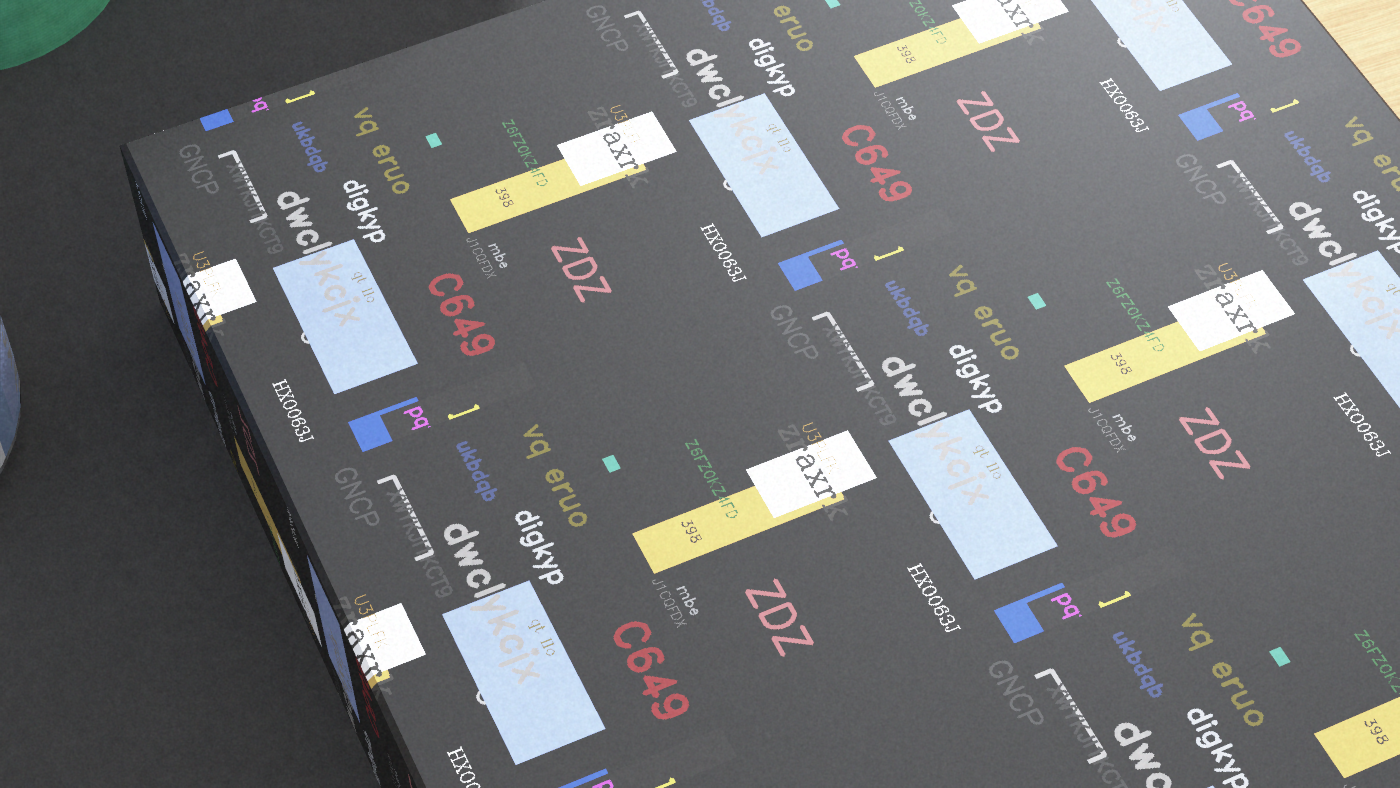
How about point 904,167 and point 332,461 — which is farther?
point 904,167

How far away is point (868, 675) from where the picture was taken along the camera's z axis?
13.48 inches

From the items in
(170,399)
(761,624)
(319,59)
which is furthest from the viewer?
(319,59)

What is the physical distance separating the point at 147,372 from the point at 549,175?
66mm

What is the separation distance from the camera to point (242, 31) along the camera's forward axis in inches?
17.78

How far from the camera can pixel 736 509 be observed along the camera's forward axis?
0.357 m

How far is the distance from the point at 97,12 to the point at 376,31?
42 millimetres

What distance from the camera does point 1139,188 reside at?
38.5 centimetres

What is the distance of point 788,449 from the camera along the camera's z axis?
362 millimetres

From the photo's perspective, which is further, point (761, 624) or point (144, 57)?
point (144, 57)

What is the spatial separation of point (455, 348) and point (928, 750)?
79mm

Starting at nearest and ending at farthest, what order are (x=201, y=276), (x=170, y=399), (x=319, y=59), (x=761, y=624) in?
1. (x=761, y=624)
2. (x=201, y=276)
3. (x=170, y=399)
4. (x=319, y=59)

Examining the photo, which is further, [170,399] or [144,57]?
[144,57]

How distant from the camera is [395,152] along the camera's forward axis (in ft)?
1.284

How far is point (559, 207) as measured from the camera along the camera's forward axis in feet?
1.264

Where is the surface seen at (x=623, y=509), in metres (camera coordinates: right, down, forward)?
(-0.009, 0.013, 0.357)

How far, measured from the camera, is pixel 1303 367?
36.7 cm

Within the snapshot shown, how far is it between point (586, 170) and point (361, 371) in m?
0.041

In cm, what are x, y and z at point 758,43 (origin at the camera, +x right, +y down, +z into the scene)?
(0.8, -4.6, 40.2)

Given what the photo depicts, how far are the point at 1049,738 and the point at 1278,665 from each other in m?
0.028

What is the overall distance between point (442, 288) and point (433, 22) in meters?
0.085

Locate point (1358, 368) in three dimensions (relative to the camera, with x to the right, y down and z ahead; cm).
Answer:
(7.9, -0.3, 36.7)

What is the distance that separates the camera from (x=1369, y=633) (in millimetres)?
344
